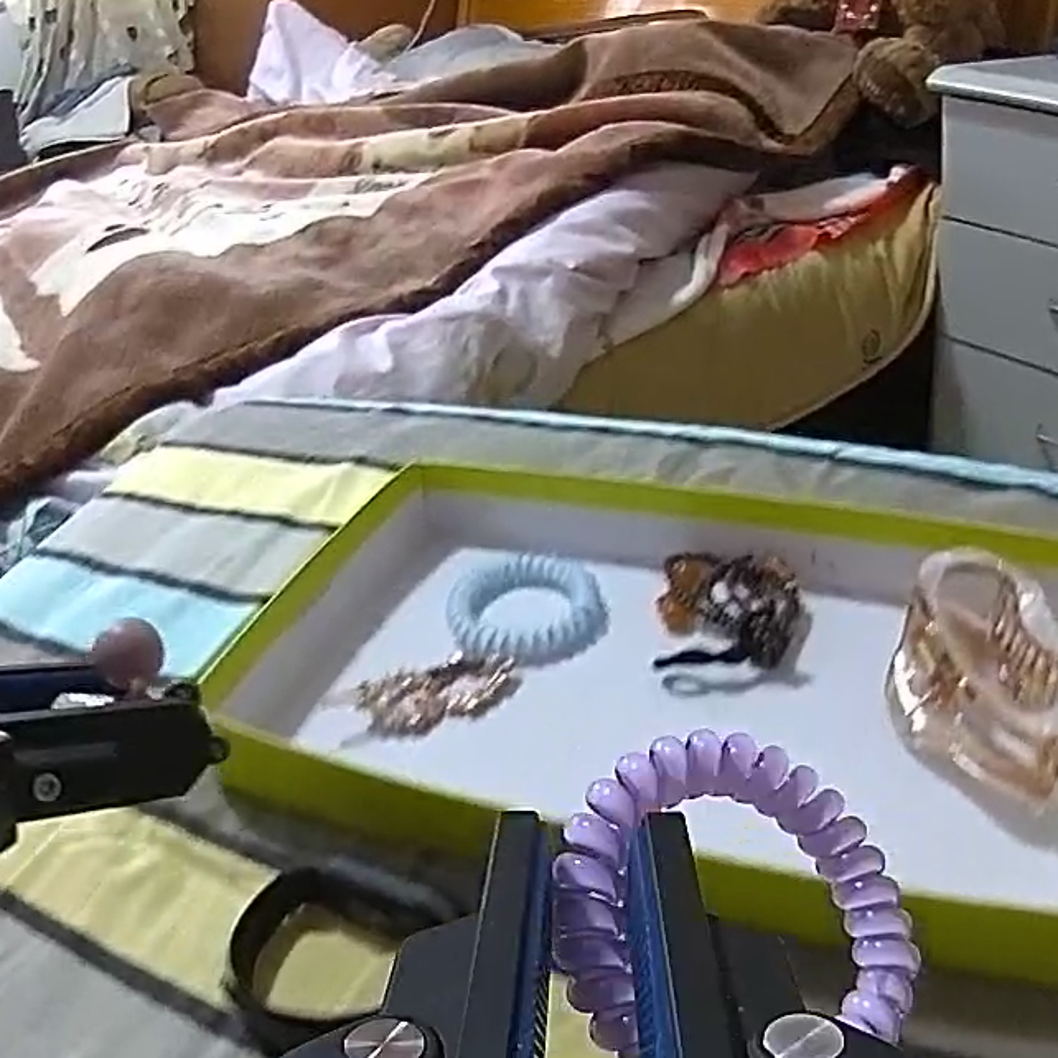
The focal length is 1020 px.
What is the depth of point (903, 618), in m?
0.330
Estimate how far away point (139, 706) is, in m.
0.169
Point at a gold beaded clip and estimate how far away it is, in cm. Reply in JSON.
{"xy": [430, 696], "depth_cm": 31.6}
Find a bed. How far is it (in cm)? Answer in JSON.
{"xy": [175, 257], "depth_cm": 87.4}
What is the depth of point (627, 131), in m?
0.945
